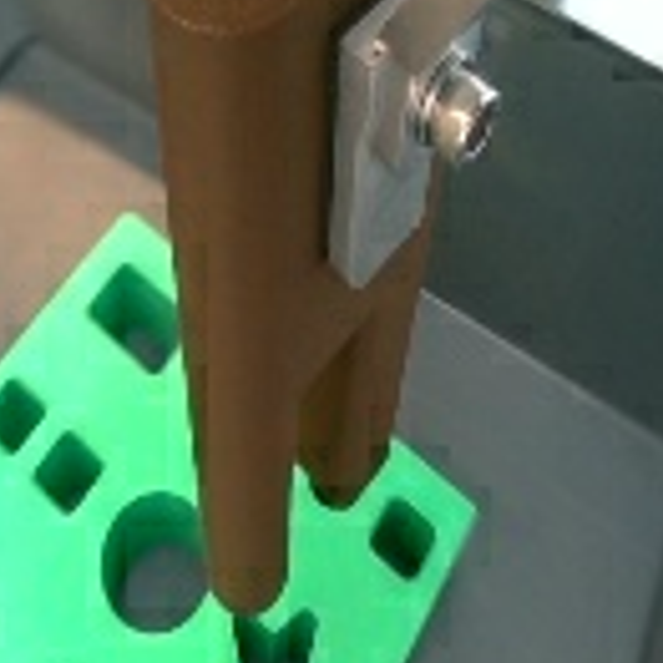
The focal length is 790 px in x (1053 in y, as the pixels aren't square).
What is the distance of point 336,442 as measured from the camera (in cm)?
21.6

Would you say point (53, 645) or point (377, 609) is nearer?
point (53, 645)

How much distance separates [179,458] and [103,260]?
10.2 centimetres

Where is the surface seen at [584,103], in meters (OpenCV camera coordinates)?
(0.130, -0.088, 0.416)

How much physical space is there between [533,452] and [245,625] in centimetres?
19.4

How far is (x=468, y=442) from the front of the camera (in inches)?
18.34

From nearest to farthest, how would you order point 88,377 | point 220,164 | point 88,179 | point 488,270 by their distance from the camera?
1. point 220,164
2. point 88,377
3. point 488,270
4. point 88,179

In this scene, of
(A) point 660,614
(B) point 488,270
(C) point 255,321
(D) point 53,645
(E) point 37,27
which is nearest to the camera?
(C) point 255,321

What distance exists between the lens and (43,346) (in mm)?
405

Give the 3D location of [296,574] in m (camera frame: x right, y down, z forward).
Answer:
(-0.017, 0.085, 0.369)

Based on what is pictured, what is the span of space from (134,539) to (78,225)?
0.18m

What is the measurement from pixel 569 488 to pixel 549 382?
0.173 feet

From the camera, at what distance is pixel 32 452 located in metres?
0.38

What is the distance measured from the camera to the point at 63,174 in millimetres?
518

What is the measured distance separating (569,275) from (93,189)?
0.30 m

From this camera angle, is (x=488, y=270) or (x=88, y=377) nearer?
(x=88, y=377)

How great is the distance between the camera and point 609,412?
0.48 meters

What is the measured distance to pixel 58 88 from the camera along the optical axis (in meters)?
0.55

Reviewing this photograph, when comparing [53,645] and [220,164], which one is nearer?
[220,164]

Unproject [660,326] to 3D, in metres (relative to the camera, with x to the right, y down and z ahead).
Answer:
(0.181, -0.002, 0.450)

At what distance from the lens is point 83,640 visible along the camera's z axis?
1.136 feet

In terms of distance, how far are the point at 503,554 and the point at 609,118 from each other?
7.15 inches

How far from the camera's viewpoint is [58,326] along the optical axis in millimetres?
412
